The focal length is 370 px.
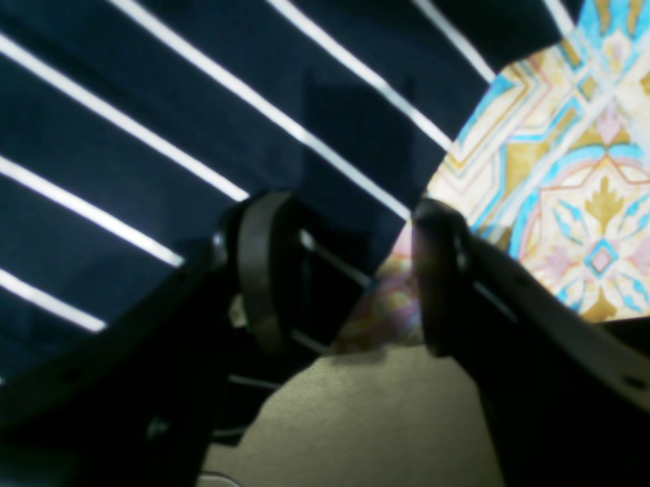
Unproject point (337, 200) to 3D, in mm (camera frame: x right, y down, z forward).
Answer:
(4, -13, 114)

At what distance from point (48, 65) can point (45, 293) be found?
5.9 centimetres

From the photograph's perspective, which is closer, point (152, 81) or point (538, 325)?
point (538, 325)

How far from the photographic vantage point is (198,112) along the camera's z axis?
0.105m

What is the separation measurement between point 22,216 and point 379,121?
0.330ft

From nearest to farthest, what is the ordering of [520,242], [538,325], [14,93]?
1. [538,325]
2. [14,93]
3. [520,242]

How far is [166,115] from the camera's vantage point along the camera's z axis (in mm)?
104

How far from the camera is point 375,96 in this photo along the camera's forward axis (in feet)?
0.367

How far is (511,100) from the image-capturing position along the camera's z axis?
4.76 inches

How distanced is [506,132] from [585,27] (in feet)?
0.156

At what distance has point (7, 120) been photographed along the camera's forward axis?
0.320 ft

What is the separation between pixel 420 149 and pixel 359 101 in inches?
0.96

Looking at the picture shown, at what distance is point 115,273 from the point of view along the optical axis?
0.107 m

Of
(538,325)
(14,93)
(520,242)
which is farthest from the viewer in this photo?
(520,242)

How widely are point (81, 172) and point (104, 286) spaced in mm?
31

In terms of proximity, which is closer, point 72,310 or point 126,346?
point 126,346

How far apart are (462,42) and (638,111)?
0.257ft

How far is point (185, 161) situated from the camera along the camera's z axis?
10.6 centimetres

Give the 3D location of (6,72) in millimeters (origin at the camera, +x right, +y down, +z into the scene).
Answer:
(-78, -42, 96)

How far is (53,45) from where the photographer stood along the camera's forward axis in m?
0.097

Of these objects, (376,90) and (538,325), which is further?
(376,90)

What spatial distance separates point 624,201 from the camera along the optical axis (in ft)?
0.439

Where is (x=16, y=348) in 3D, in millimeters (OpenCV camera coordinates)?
(-83, 29, 106)
